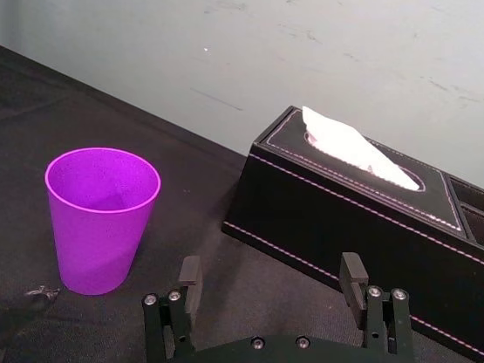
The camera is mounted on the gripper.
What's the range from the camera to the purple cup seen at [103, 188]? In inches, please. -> 9.4 in
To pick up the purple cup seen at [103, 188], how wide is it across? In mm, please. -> 54 mm
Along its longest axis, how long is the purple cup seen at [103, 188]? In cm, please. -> 9.3 cm
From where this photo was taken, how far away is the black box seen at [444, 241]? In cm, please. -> 24.4 cm
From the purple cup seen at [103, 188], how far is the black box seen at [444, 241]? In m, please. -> 0.245 m
